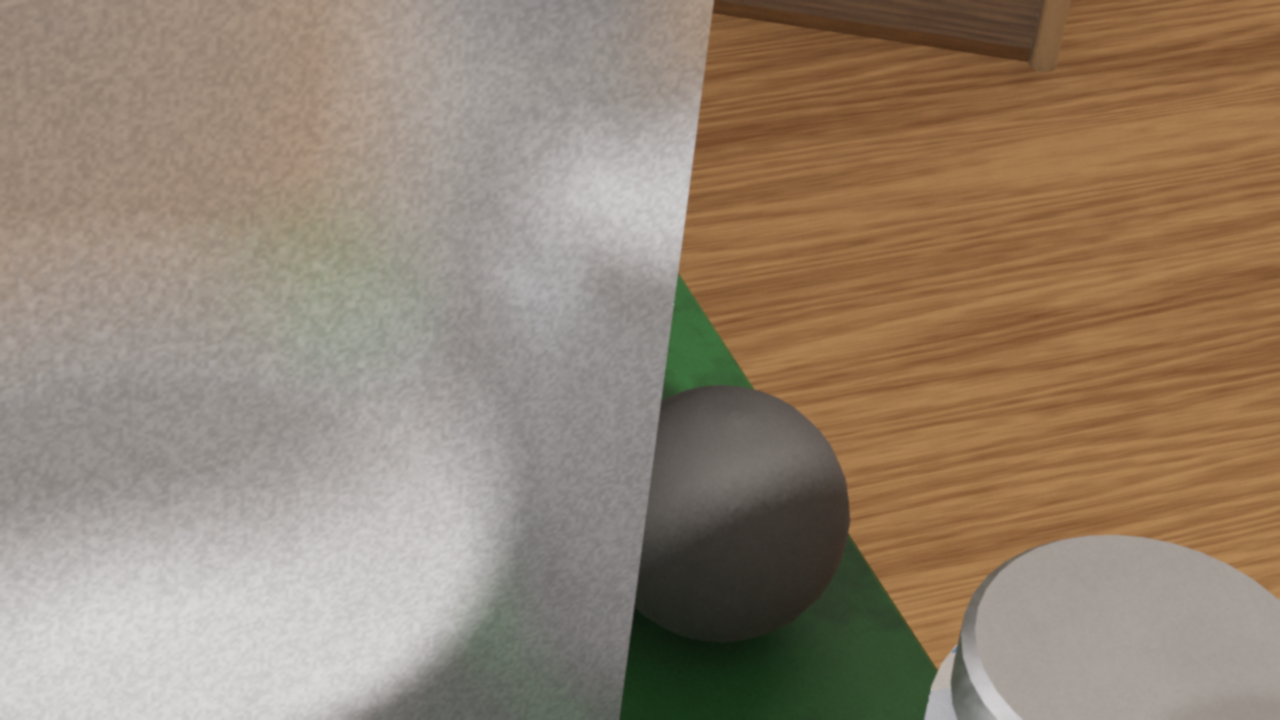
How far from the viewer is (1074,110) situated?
84.24 inches

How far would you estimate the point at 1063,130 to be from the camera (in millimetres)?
2118

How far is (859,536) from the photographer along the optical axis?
5.778 feet

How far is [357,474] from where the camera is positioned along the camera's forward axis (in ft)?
1.576

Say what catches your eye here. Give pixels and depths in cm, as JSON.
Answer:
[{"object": "ball", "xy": [738, 515], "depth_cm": 61.4}]

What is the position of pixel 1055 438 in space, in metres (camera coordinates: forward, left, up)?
(1.850, -0.256, -0.048)

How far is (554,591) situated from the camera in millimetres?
524

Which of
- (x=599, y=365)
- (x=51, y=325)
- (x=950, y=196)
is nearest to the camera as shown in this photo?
(x=51, y=325)

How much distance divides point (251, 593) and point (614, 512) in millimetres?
69

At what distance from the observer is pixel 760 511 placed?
61.5 centimetres

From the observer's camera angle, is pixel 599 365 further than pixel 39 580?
Yes

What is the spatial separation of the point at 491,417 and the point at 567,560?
0.042m

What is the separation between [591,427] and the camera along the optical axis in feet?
1.650

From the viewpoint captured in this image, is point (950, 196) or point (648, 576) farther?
point (950, 196)

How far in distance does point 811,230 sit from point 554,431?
1505 mm

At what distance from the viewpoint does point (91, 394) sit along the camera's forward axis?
1.447 ft

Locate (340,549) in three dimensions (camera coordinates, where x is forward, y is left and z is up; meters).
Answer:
(0.489, 0.049, -0.031)

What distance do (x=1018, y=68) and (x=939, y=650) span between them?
2.037ft
